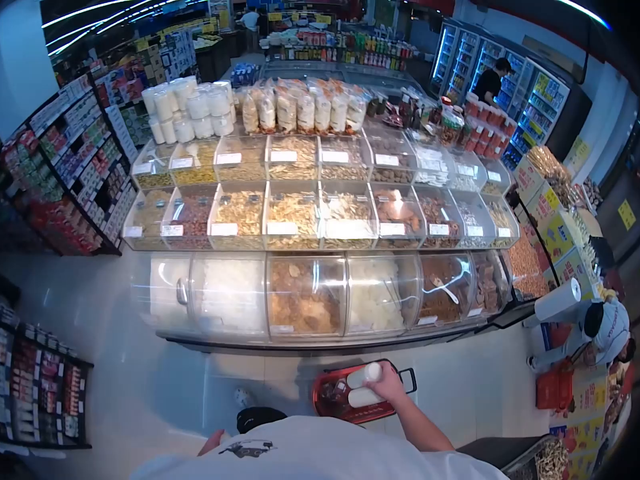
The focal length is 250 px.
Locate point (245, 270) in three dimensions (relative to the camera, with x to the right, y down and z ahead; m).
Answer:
(-0.313, 0.128, 1.006)

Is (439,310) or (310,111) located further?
(439,310)

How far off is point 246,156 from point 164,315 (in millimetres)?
779

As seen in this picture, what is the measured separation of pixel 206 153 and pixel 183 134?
0.137 metres

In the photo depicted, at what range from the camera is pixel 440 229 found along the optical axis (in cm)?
85.9

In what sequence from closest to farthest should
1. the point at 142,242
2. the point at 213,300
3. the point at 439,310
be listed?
the point at 142,242
the point at 213,300
the point at 439,310

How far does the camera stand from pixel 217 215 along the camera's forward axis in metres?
0.854

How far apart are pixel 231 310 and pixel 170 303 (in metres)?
0.304

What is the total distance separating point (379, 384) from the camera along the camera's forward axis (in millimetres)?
589

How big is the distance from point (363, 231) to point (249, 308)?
557 mm

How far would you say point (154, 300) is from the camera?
91.9 centimetres

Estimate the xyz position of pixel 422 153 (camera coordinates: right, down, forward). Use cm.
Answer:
(45.4, -37.5, 96.8)

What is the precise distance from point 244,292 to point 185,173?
544mm

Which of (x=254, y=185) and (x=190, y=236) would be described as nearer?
(x=190, y=236)

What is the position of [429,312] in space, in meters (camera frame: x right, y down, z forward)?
(0.508, 0.326, 1.021)

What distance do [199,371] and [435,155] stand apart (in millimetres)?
2868

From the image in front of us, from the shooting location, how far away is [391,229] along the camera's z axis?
32.79 inches

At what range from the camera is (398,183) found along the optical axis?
97.0cm

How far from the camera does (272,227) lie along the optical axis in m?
0.808

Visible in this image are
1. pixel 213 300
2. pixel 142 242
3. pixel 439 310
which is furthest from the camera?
pixel 439 310

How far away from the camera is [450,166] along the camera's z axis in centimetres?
96.8

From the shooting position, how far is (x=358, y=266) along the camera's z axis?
3.561 feet
